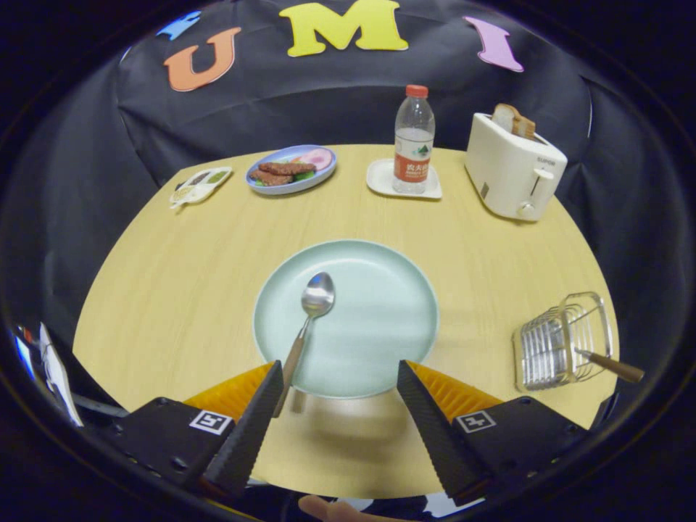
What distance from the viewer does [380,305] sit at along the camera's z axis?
0.898 ft

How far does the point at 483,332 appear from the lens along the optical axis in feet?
0.773

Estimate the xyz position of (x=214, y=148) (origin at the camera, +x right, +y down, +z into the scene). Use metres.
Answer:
(-0.500, -0.493, 0.673)

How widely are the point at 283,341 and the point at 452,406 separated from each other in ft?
0.695

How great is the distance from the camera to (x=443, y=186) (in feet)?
1.390

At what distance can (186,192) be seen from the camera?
492 mm

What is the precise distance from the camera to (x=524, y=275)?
0.277 metres

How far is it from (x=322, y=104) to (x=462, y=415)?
812mm

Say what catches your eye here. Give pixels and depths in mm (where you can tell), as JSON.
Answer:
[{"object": "brown wooden handle", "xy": [612, 368]}, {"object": "spoon", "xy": [313, 310], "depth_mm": 270}, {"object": "pale green plate", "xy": [380, 319], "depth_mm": 262}, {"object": "water bottle", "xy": [413, 141]}, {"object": "toaster", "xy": [513, 170], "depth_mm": 265}, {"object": "wooden table", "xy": [177, 290], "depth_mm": 309}]

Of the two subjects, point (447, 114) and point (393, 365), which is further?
point (447, 114)

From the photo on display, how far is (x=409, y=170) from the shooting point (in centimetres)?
35.8

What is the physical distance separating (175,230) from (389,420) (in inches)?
22.11

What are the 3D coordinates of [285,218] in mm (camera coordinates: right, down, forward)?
(-112, -87, 402)

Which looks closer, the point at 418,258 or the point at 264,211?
the point at 418,258

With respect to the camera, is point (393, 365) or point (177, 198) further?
point (177, 198)

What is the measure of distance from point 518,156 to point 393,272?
0.932 feet

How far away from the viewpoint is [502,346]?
218 millimetres

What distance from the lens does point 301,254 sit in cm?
30.6
